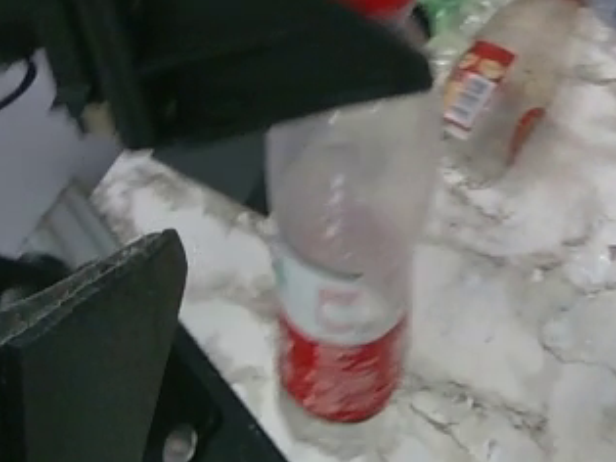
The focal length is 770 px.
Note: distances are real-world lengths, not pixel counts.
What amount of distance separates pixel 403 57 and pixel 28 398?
14.1 cm

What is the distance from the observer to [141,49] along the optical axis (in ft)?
0.67

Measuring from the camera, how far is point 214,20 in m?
0.20

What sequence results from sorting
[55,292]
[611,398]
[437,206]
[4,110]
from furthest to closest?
[4,110]
[437,206]
[611,398]
[55,292]

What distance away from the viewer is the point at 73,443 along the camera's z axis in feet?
0.38

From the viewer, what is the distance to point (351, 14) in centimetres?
20.3

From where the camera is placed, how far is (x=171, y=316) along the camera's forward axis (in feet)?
0.50

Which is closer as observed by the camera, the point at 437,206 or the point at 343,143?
the point at 343,143

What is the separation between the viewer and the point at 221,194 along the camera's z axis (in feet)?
2.12

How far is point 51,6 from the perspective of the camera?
20.3 centimetres

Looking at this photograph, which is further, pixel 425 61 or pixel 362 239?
pixel 362 239

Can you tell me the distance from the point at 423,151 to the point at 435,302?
22.6 centimetres

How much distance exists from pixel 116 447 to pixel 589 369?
0.30 m

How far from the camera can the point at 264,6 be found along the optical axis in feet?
0.67

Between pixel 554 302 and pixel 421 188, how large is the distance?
185 millimetres

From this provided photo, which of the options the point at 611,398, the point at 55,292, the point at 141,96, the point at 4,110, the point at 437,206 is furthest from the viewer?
the point at 4,110

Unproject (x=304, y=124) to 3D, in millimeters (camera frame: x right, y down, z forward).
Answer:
(-1, -33, 237)

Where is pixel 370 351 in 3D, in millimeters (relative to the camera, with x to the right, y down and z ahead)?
(23, 43, 285)

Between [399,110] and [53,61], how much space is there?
3.81 inches

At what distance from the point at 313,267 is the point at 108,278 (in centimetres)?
13.8

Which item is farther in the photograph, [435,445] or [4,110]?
[4,110]

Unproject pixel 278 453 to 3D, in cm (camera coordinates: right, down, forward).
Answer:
(-1.6, 13.5, 49.7)

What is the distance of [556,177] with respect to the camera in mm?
430
